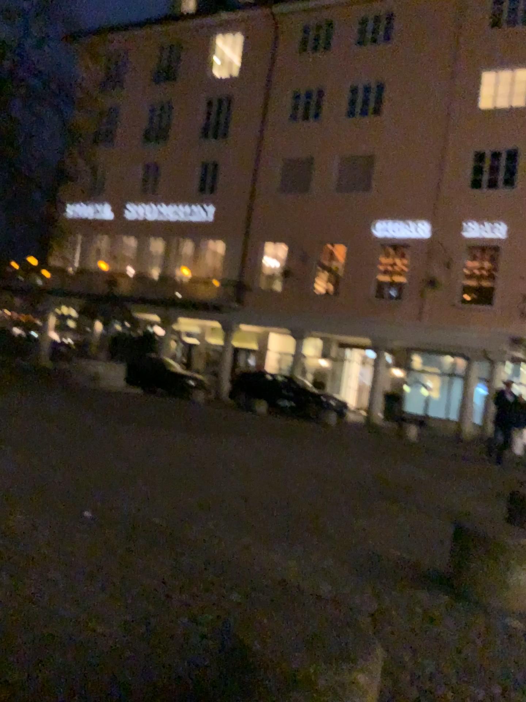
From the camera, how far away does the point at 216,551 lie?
339cm

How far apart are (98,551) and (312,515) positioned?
1920mm

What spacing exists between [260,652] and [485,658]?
1482 millimetres

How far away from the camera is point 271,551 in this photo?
353cm

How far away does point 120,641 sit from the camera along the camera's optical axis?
2.25m

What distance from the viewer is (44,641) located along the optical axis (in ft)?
7.14

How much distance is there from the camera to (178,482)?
4.89 meters

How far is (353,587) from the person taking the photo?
3.18 m

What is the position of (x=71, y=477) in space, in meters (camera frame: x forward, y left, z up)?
(4.51, 1.47, -1.03)

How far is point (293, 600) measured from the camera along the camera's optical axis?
1.93 m

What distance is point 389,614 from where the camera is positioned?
9.55ft

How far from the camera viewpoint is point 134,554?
3145 millimetres

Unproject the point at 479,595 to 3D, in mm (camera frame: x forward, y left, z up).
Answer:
(3316, -1229, -1422)

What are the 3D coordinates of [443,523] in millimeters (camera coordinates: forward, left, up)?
(4918, -1525, -1511)
